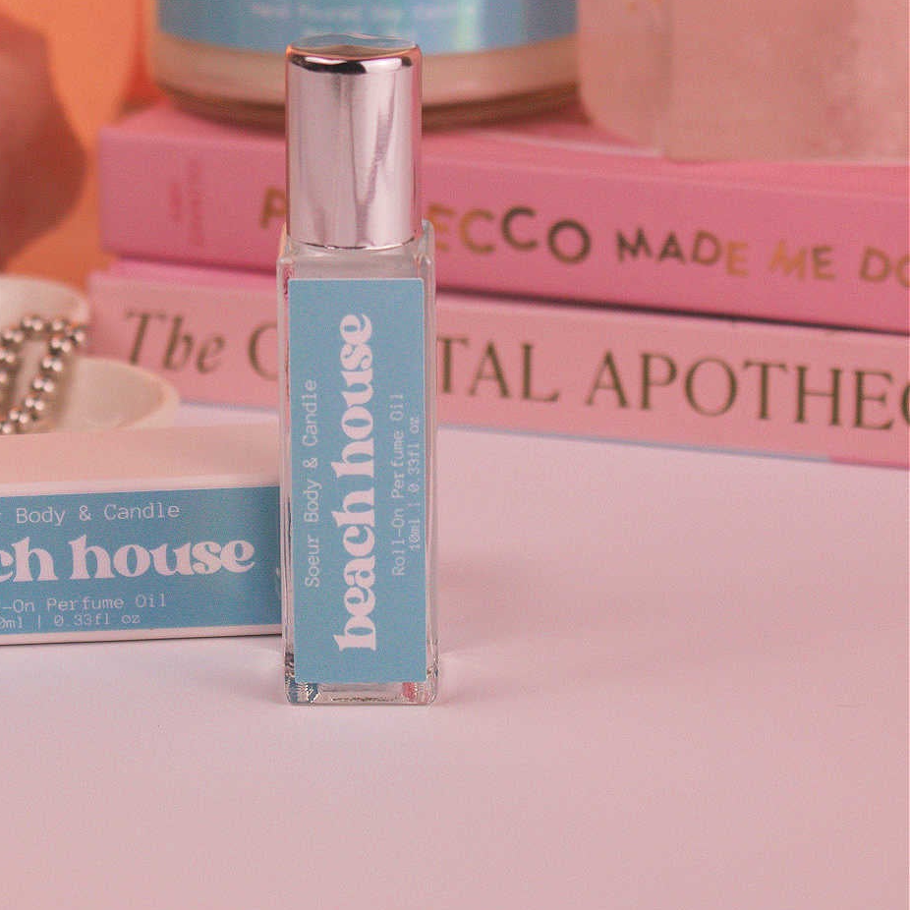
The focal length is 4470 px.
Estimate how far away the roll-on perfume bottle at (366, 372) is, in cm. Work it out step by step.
Edges: (354, 41), (362, 703)
Real size ~ 8.5 cm
Apparent size = sqrt((362 - 354)**2 + (703 - 41)**2) = 662 px
Depth = focal length * real size / apparent size = 4470 * 8.5 / 662 = 57.4 cm
